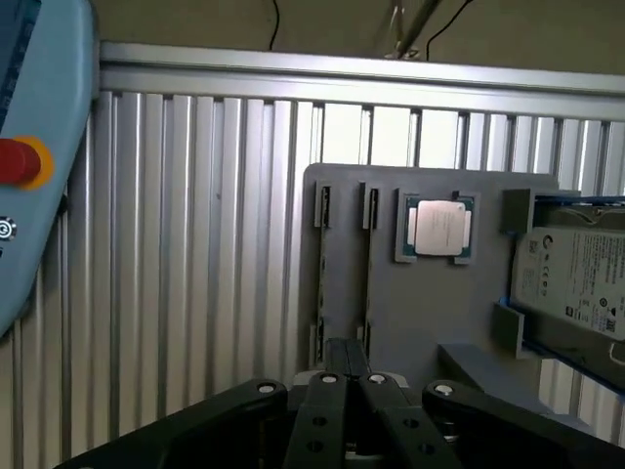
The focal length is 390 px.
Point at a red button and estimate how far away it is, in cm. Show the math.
Pixel: (20, 163)
Endpoints: (20, 142), (20, 184)
Apparent span = 184 - 142 = 42 px
Physical span ≈ 2.7 cm
Depth = focal length × physical span / apparent span = 390 × 2.7 / 42 = 25.1 cm
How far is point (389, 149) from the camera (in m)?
0.31
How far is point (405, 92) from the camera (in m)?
0.31
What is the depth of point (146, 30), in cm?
110.4
